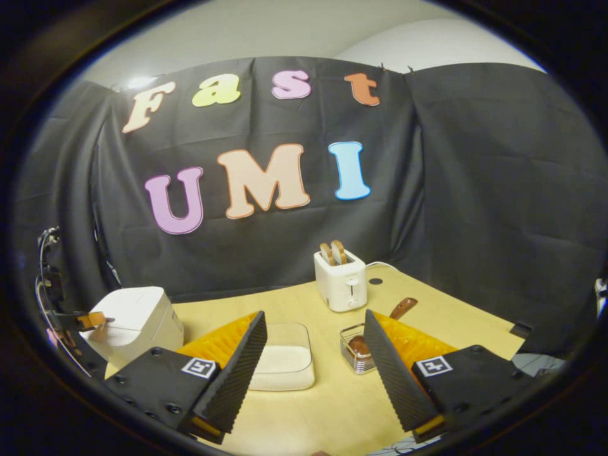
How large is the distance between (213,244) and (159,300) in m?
0.445

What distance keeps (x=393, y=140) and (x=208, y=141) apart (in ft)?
2.907

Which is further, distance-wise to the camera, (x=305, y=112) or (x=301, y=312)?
(x=305, y=112)

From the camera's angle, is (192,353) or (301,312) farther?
(301,312)

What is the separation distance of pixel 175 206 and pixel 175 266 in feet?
0.957

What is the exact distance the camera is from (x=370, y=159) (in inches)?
35.04

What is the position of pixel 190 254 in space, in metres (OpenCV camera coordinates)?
(-0.487, 0.122, 0.757)

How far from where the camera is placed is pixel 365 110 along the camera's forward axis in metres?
0.860

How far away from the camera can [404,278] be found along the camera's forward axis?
713mm

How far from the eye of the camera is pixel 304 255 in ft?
2.958

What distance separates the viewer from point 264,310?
62.1cm

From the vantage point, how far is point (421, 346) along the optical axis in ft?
0.254

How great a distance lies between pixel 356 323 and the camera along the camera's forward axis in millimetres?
499

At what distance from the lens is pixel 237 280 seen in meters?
0.843

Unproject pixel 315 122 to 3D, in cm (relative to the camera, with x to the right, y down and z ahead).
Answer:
(4.6, -55.9, 82.3)

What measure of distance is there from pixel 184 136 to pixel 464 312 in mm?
1253

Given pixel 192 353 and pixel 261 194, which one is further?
pixel 261 194

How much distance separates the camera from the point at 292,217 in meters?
0.862

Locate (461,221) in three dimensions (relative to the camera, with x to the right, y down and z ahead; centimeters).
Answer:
(77.5, -4.1, 77.7)

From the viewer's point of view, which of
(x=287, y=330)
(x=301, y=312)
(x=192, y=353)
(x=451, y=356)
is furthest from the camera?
(x=301, y=312)

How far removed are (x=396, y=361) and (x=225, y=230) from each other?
2.672 ft

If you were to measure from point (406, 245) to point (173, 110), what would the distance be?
1374 millimetres

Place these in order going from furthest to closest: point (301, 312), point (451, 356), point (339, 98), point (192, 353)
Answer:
point (339, 98) > point (301, 312) > point (192, 353) > point (451, 356)
